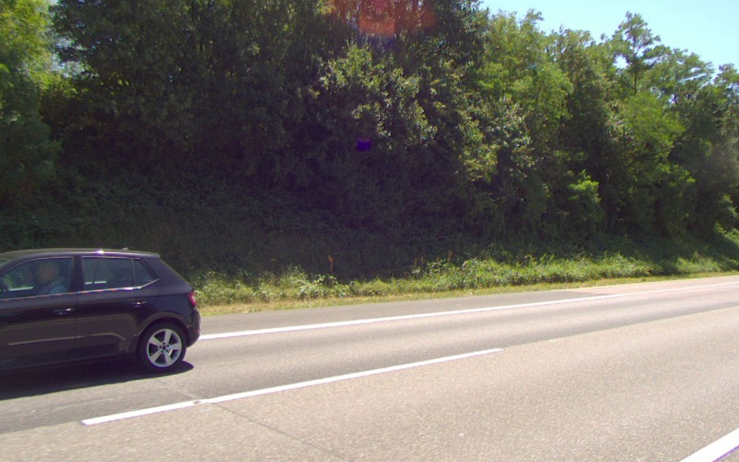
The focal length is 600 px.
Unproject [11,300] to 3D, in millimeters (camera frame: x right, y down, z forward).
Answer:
(-3682, 692, 6009)

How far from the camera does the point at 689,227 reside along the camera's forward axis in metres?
45.4

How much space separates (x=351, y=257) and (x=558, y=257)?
12417mm

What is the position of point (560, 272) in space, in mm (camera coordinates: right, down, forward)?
(8394, 1760, 26775)

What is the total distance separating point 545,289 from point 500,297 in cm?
412

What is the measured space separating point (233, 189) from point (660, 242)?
30.4 metres

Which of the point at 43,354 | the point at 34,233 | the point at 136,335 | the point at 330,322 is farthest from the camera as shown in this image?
the point at 34,233

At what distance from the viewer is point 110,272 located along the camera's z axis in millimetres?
7074

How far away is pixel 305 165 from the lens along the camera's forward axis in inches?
895

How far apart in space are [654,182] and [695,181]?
375 cm

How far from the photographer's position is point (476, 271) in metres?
23.4

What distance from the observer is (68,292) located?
6275 mm

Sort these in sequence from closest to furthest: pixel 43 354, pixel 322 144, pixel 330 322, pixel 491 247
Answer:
pixel 43 354 < pixel 330 322 < pixel 322 144 < pixel 491 247

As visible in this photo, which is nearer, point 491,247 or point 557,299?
point 557,299

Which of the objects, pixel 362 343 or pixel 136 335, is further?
pixel 362 343

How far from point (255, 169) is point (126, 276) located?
1568 centimetres

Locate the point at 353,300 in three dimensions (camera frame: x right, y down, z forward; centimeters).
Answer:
(-48, 190, 1697)

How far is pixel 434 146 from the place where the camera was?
89.2 ft

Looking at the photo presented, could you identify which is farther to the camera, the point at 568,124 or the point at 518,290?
the point at 568,124

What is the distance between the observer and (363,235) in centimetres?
2347

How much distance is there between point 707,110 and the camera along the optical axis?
4734 cm

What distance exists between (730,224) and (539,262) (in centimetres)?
3512

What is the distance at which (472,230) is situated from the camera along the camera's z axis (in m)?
28.4
